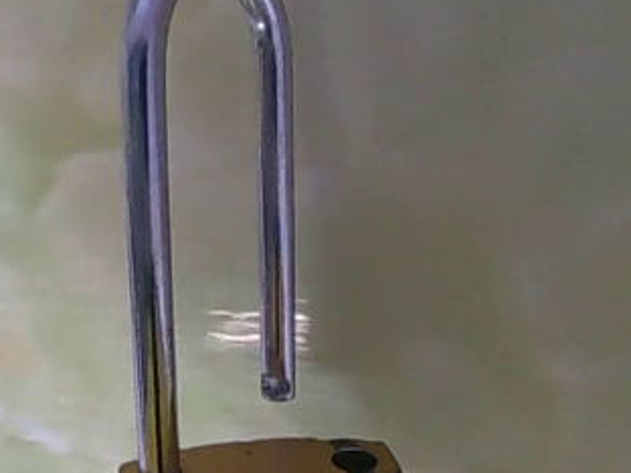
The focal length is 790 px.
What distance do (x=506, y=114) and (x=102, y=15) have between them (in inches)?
2.01

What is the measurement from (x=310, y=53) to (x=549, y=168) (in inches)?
1.13

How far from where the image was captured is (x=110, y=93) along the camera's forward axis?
10.2cm

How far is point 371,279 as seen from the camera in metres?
0.098

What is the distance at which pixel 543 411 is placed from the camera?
0.314 feet

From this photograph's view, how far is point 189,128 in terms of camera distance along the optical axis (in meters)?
0.100

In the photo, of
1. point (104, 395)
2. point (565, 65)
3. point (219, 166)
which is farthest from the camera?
point (104, 395)

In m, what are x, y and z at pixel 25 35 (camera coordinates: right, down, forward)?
(-0.039, -0.027, 0.104)

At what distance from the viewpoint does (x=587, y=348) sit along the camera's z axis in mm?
91

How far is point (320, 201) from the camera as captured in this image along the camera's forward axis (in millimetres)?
96

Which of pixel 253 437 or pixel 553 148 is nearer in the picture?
pixel 553 148

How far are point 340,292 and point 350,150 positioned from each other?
0.062ft

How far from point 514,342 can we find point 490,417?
0.011 meters

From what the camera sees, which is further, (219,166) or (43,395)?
(43,395)

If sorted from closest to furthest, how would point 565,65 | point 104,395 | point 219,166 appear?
point 565,65 < point 219,166 < point 104,395

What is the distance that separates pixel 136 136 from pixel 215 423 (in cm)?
5.7

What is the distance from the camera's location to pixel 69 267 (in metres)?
0.118

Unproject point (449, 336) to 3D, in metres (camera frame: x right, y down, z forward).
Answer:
(0.016, 0.012, 0.097)

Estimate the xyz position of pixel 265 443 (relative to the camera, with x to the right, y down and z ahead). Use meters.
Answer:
(-0.006, 0.025, 0.093)

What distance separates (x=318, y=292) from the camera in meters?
0.102

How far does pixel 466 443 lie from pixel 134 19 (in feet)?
0.215

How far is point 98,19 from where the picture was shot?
9.9cm
